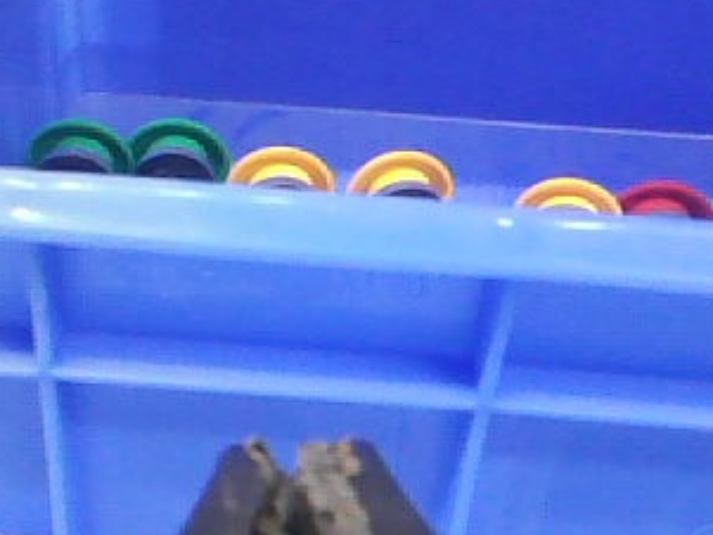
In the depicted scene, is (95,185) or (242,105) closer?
(95,185)

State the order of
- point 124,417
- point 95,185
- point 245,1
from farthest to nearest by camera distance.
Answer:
1. point 245,1
2. point 124,417
3. point 95,185

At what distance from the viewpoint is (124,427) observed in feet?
0.577

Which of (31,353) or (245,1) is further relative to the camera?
(245,1)

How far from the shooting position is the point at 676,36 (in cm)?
47.4

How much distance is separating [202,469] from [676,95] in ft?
1.181

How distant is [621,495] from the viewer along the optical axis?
18.4 cm

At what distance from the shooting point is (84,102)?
1.551 ft

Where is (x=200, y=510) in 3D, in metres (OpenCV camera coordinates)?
(-0.013, 0.020, 0.097)

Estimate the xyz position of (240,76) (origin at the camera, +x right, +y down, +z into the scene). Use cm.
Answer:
(-4.8, -7.9, 48.1)

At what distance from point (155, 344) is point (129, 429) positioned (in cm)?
1.8

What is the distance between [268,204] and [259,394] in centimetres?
3.3

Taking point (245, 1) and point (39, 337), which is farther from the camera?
point (245, 1)

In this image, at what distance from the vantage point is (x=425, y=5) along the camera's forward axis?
463mm

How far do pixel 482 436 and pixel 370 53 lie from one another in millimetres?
325

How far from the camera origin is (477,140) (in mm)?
485

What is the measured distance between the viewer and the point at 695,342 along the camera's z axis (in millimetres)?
165

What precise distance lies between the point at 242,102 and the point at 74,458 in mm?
324

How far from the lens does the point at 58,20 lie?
1.453 feet

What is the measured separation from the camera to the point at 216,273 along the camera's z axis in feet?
0.515

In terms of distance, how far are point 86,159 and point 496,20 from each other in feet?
0.586

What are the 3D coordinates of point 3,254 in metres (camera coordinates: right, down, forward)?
(-0.047, -0.002, 0.155)

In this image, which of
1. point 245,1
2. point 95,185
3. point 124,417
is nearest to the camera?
point 95,185
